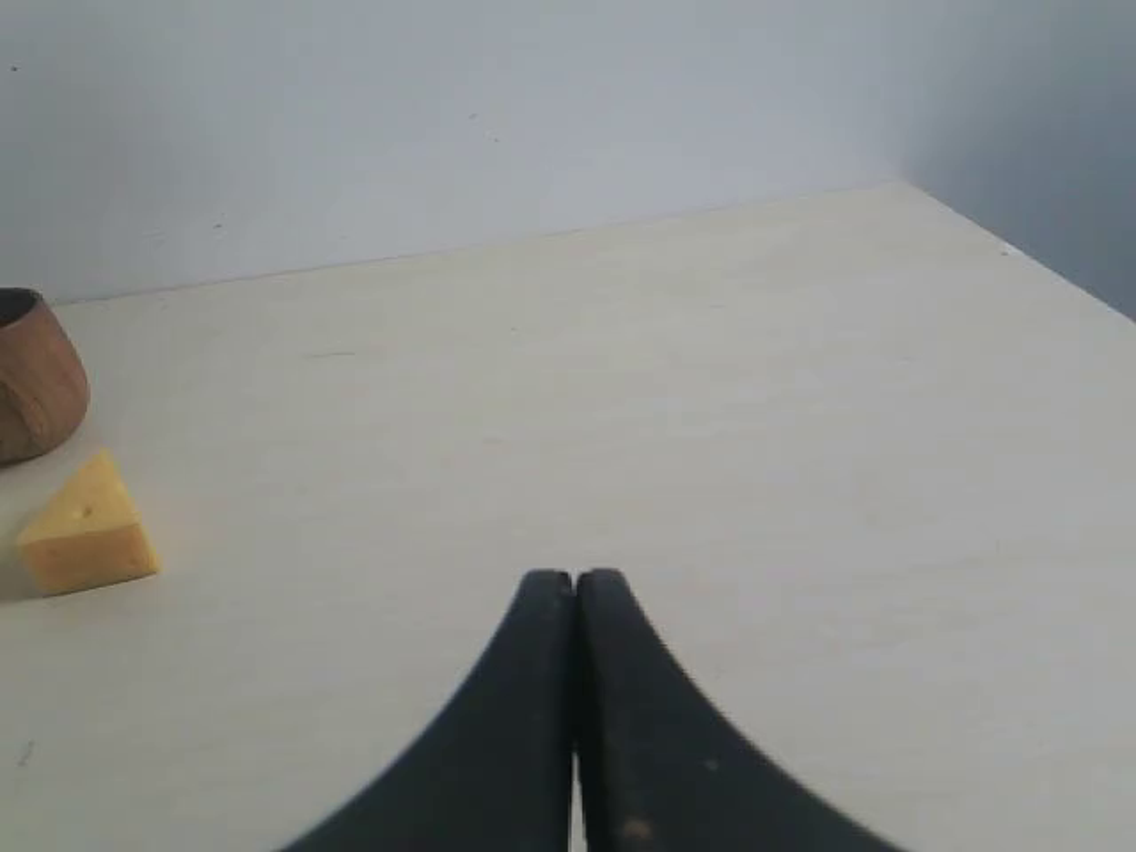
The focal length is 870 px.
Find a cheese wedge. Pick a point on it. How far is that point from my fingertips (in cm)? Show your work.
Where the fingertips would meet: at (576, 637), depth: about 12.0 cm
Cheese wedge: at (86, 526), depth: about 37.4 cm
Forward = object depth - fingertip depth = 37.4 - 12.0 = 25.4 cm
Right of the fingertips: about -20.5 cm
Down from the fingertips: about 2.3 cm
Straight-line distance = sqrt(forward^2 + right^2 + down^2) = sqrt(25.4^2 + (-20.5)^2 + 2.3^2) = 32.7 cm
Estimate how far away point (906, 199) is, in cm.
70.2
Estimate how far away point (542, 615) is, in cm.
10.1
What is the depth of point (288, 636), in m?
0.357
